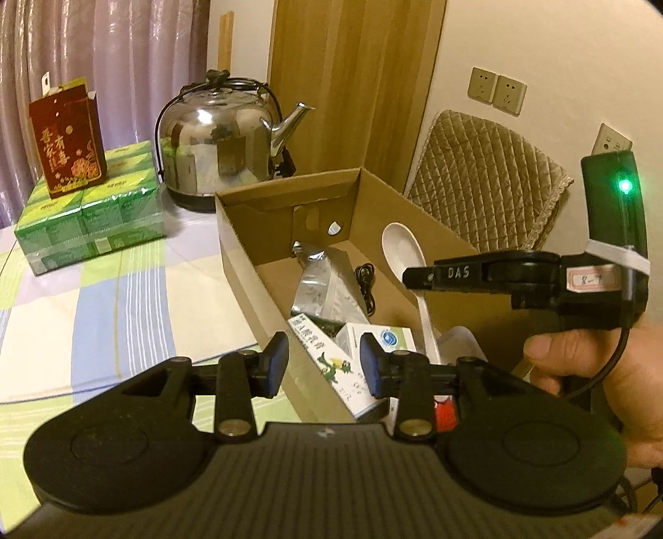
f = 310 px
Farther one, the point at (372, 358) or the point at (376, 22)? point at (376, 22)
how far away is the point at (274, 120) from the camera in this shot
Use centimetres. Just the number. 50.3
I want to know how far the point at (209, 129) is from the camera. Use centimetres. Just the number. 45.5
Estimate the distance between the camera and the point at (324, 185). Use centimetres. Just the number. 39.9
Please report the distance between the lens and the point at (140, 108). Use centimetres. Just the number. 105.5
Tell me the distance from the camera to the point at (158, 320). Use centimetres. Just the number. 33.5
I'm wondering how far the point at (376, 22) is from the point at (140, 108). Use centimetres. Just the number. 106.3
